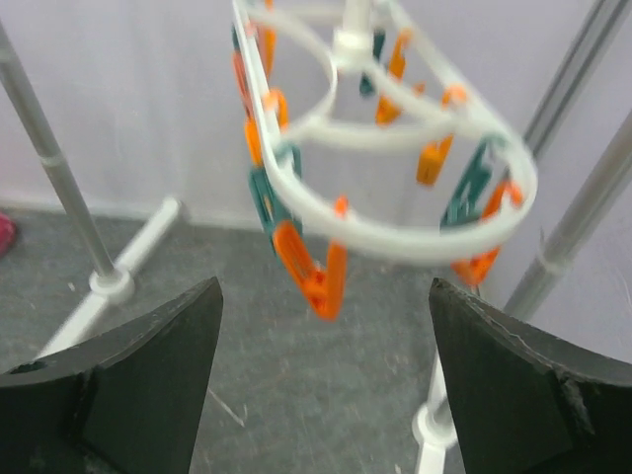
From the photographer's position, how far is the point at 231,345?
61.7 cm

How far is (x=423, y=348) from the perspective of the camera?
0.64 meters

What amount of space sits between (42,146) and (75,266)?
0.961ft

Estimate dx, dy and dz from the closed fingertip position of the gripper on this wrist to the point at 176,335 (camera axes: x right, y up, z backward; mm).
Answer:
(-37, -7, 44)

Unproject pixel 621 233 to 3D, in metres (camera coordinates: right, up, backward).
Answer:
(0.325, 0.004, -0.440)

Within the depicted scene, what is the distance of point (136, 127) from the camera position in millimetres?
659

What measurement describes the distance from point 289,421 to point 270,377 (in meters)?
0.07

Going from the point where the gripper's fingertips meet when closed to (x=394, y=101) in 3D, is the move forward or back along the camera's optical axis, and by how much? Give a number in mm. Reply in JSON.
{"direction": "forward", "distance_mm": 94}

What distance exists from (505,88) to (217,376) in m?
0.56

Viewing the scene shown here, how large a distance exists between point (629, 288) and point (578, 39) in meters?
0.31

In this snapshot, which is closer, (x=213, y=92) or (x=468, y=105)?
(x=468, y=105)

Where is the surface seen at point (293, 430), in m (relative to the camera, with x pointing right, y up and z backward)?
(-0.028, -0.248, -0.546)

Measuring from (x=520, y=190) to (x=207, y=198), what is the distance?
63.8 centimetres

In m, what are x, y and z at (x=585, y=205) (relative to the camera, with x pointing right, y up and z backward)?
(0.162, 0.019, -0.250)

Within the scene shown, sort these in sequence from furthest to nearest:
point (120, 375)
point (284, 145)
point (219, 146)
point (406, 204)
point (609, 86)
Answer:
point (406, 204), point (219, 146), point (609, 86), point (284, 145), point (120, 375)

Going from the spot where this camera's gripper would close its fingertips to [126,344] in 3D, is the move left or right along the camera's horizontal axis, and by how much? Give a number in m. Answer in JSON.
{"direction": "left", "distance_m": 0.042}

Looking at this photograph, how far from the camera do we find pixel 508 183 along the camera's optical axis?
0.19 metres

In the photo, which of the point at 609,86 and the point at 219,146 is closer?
the point at 609,86

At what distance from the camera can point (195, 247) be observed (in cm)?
72.9

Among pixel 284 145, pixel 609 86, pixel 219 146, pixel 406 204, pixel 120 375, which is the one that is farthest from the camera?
pixel 406 204

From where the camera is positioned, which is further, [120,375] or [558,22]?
[558,22]

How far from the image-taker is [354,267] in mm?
719

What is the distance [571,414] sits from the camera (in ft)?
0.20

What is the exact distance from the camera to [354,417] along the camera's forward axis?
563mm

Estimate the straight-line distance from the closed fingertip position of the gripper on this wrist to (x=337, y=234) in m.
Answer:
0.02

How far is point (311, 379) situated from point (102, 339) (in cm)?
53.1

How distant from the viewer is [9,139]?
0.69 m
